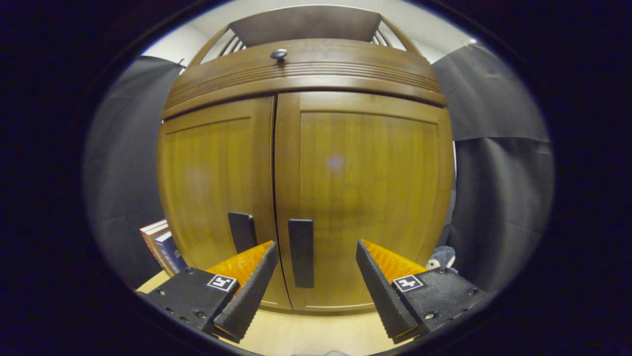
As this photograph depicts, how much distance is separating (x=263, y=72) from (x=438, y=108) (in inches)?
10.99

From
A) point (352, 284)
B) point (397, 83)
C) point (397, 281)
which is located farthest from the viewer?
point (352, 284)

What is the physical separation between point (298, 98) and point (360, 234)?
0.765ft

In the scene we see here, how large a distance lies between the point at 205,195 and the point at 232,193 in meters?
0.058

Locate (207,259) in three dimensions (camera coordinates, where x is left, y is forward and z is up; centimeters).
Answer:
(23.5, 23.5, -18.8)

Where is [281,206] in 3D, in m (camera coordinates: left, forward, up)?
(0.050, 0.210, -0.039)

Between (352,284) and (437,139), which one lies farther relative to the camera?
(352,284)

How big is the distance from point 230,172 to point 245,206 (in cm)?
6.1

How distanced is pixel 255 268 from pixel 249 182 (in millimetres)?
140

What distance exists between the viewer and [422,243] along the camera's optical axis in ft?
0.691

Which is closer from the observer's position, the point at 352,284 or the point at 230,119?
the point at 230,119

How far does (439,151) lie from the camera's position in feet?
0.597

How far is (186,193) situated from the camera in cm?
20.9

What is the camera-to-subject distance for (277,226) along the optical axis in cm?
21.6

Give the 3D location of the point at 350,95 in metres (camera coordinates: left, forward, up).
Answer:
(-0.045, 0.178, 0.131)

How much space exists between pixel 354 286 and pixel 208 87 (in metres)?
0.498

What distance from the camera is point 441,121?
0.172m

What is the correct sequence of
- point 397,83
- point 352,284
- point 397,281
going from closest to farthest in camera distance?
point 397,281 < point 397,83 < point 352,284

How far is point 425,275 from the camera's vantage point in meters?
0.064

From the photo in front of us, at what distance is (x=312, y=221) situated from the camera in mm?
193

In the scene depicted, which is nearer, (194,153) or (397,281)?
(397,281)

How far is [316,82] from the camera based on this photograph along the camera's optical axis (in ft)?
0.574

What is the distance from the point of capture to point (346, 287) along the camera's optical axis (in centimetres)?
23.8
